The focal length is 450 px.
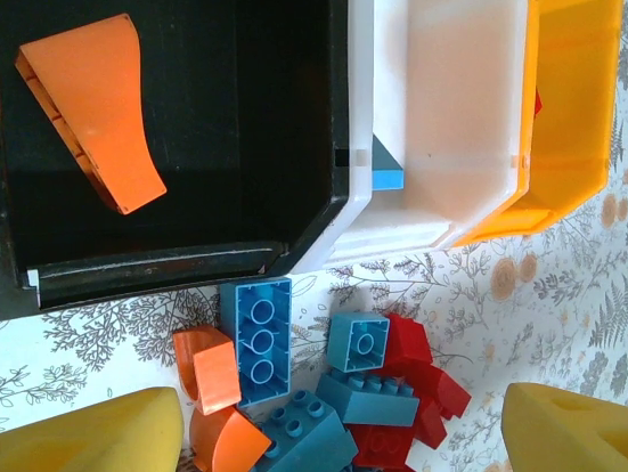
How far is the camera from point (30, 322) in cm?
18.8

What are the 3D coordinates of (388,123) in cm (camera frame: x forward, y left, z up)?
(28.5, -4.8, 7.2)

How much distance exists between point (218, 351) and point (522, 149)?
0.191 meters

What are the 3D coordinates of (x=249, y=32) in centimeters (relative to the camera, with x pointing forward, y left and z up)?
(21.0, 3.0, 9.5)

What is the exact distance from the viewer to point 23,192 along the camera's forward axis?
0.179 m

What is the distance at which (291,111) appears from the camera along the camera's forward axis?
0.614 ft

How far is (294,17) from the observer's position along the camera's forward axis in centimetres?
18.0

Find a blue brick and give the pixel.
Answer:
(390,173)

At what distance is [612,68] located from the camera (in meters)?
0.296

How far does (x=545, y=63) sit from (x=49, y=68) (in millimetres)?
326

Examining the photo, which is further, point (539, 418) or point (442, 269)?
point (442, 269)

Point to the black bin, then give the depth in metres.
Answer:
(239, 116), 0.225 metres

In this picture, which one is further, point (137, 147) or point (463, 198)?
point (463, 198)

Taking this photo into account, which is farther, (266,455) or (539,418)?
(266,455)

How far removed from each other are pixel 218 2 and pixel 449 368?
0.305m

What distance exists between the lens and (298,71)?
0.181 meters

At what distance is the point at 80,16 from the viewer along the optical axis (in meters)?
0.183

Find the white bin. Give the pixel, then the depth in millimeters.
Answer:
(456, 105), 260 millimeters

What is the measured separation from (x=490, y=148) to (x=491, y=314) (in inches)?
7.49

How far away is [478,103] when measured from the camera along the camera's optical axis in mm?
248
